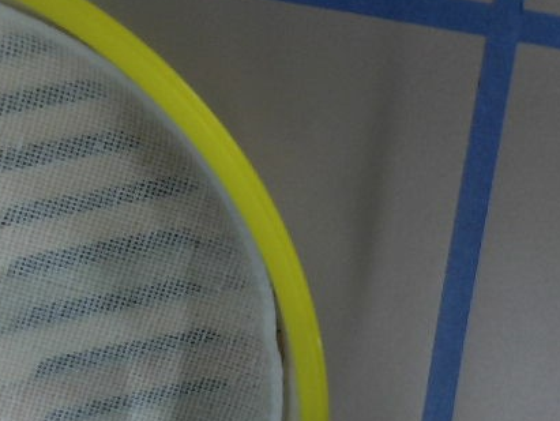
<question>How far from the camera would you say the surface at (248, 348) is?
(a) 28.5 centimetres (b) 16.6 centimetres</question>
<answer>b</answer>
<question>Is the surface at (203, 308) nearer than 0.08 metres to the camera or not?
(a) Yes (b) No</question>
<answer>b</answer>
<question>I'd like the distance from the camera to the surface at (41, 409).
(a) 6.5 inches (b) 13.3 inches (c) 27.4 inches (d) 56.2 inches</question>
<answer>a</answer>
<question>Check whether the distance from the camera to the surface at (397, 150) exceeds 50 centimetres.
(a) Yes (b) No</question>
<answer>b</answer>
